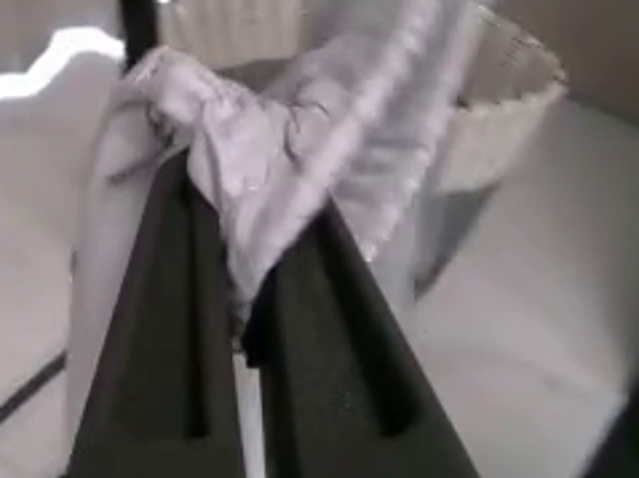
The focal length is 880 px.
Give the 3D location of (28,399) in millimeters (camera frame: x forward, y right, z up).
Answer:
(1210, -418, -232)

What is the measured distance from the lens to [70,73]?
1.680 metres

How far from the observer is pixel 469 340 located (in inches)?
53.80

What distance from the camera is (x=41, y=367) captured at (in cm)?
125.0

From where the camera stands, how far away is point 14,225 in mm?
1418

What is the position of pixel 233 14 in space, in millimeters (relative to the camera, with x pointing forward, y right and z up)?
(1214, -123, 316)

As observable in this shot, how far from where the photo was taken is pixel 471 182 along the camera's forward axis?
1131 millimetres

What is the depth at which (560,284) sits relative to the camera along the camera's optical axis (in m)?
1.457

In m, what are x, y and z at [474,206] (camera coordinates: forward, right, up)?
(1.188, 0.193, 0.043)

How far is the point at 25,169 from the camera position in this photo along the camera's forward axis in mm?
1504

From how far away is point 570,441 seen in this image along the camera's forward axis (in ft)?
4.188

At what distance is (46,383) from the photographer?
1.229 m
